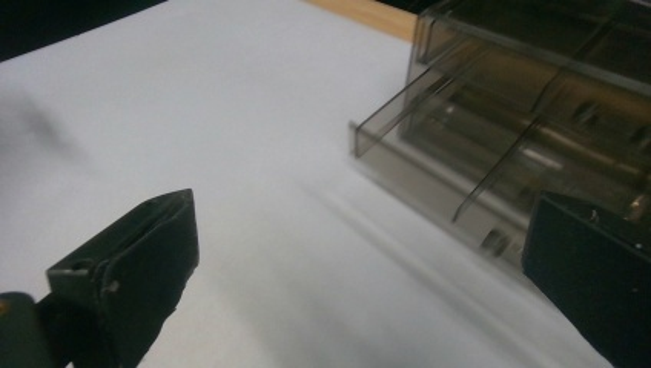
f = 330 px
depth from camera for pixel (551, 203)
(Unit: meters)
0.080
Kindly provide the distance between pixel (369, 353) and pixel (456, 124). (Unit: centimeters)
15.4
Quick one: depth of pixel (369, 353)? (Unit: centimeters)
18.0
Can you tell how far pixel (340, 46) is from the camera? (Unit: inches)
14.8
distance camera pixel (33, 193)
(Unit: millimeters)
263
